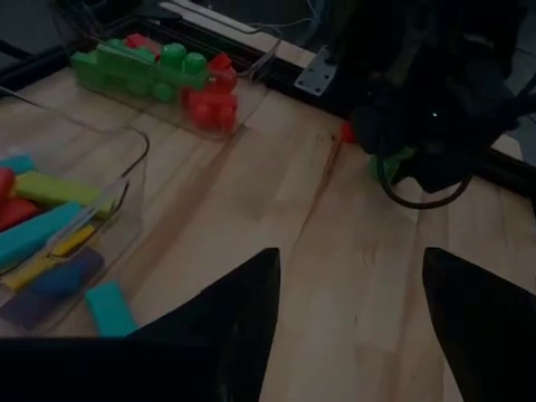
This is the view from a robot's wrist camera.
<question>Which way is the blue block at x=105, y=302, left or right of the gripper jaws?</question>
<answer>left</answer>
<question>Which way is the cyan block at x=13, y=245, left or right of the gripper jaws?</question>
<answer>left</answer>
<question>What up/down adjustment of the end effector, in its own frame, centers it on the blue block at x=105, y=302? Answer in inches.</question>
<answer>down: 4.8</answer>
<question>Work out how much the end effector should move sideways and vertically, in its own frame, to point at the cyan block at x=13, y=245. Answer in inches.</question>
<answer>left: 10.2; down: 2.9</answer>
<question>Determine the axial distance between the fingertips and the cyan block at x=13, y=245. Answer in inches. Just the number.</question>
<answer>6.3</answer>
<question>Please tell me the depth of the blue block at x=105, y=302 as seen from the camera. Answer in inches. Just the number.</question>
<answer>11.7</answer>
